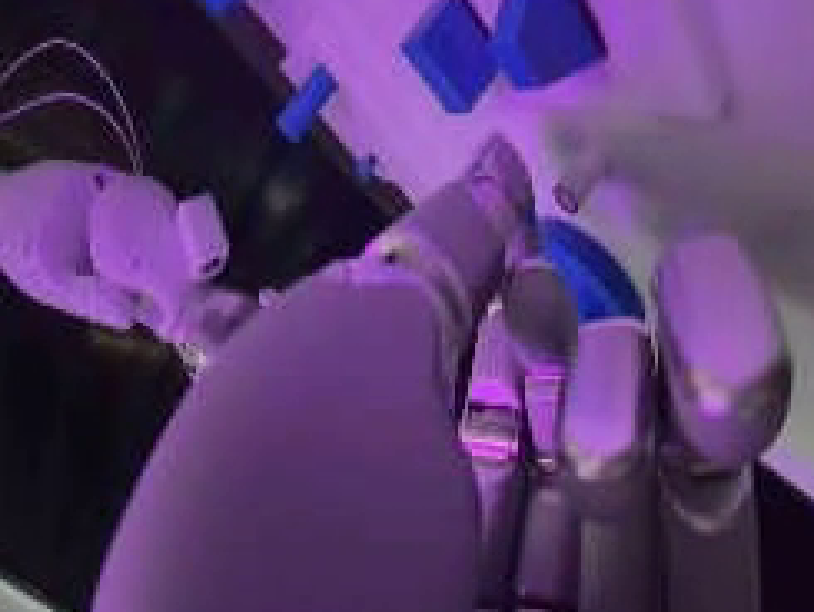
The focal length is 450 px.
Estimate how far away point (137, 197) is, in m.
0.364
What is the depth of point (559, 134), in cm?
12.4
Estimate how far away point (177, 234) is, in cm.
38.1
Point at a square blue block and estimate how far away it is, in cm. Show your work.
Pixel: (453, 58)
Edge pixels: (427, 14), (484, 92)
Apparent span = √((484 - 427)² + (92 - 14)²) = 97 px
Actual span ≈ 2.1 cm
Depth = focal length · actual span / apparent span = 450 · 2.1 / 97 = 9.7 cm
